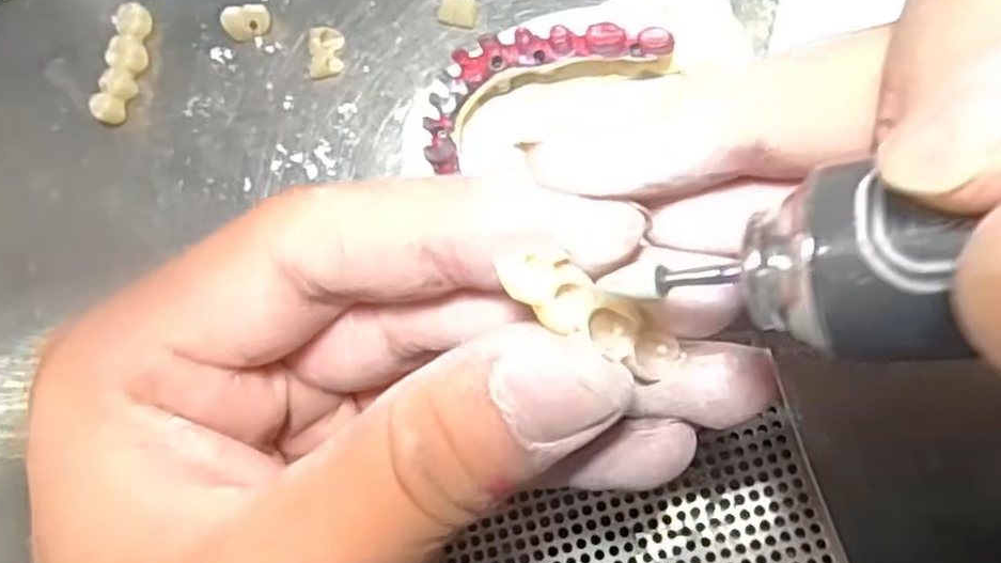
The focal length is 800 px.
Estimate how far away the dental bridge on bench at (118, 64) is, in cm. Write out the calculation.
Opposite edges: (140, 3), (107, 126)
Physical span ≈ 3.4 cm
Span in pixels = √((140 - 107)² + (126 - 3)²) = 127 px
Depth = focal length × physical span / span in pixels = 800 × 3.4 / 127 = 21.4 cm
